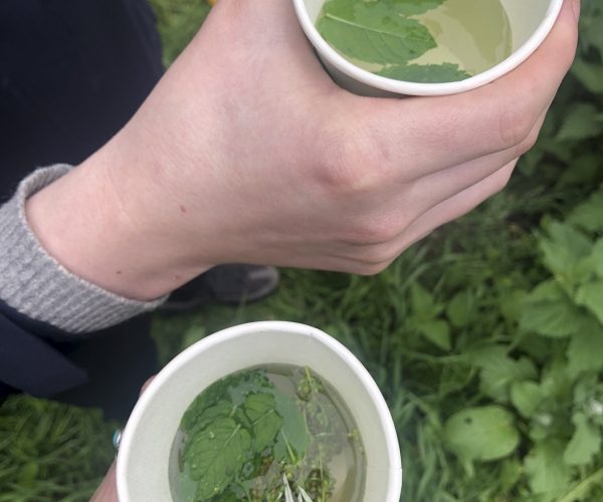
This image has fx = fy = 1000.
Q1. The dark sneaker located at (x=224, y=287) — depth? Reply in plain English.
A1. The distance between the lens and the dark sneaker located at (x=224, y=287) is 96 centimeters.

